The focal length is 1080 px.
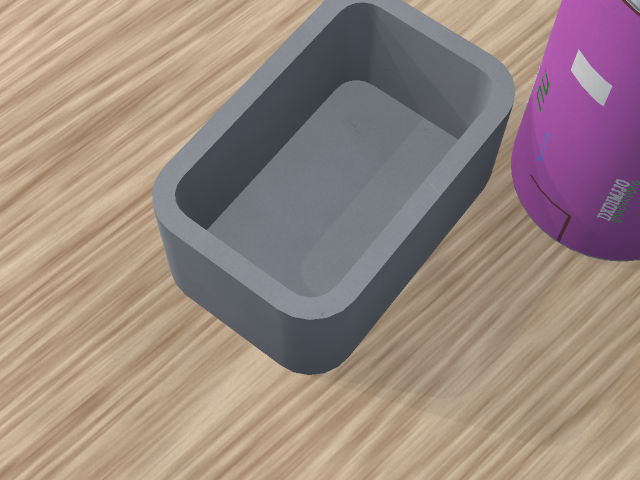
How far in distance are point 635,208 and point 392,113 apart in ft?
0.310

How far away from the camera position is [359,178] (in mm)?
359

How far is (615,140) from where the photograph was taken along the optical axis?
290 millimetres

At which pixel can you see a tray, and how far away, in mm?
(332, 177), 359 mm

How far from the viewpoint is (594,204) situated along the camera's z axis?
12.57 inches

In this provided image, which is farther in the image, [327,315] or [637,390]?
[637,390]

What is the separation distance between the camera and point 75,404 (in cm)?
32.7

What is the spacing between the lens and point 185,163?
0.312m

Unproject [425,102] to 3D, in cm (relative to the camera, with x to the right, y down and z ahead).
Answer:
(3.5, -4.6, 36.2)

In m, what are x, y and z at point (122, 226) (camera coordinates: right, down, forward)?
(-0.065, -0.004, 0.354)

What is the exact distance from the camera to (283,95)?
33.8 cm

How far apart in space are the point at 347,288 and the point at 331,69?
0.314 feet

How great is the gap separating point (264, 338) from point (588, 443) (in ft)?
0.336

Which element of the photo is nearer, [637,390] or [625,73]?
[625,73]

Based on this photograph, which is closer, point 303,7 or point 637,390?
point 637,390

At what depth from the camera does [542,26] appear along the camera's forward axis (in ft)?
1.285

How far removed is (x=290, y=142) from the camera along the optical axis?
36.5 cm

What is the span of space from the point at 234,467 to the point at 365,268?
74mm
